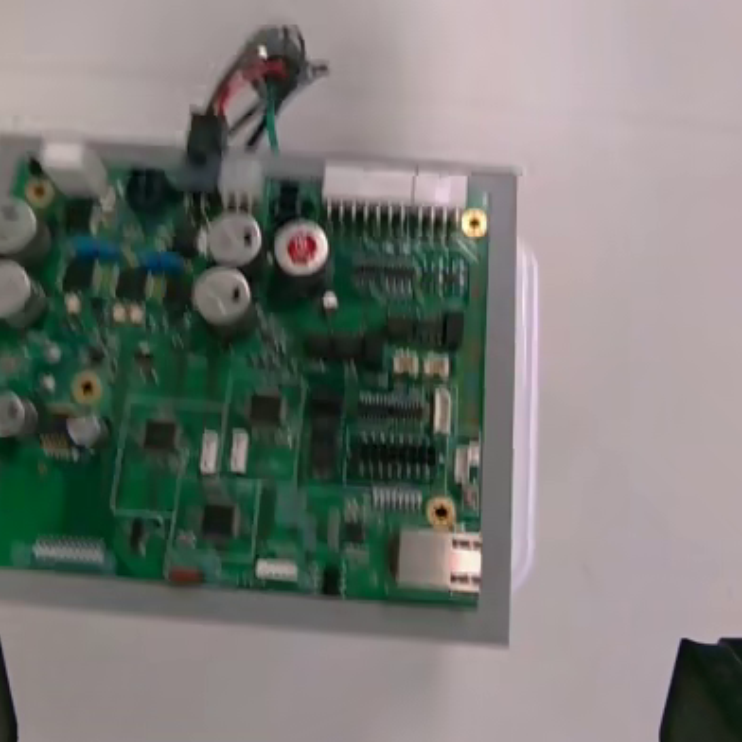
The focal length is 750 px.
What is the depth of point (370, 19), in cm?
47.0
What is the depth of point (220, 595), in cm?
23.1
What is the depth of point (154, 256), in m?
0.260
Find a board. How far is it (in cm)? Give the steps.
Position in the image: (353, 424)
Endpoints: (204, 585), (231, 200)
Size in pixels = sqrt((231 - 204)**2 + (585 - 200)**2) = 386 px
Actual size ~ 12.7 cm
Depth = focal length * actual size / size in pixels = 750 * 12.7 / 386 = 24.7 cm
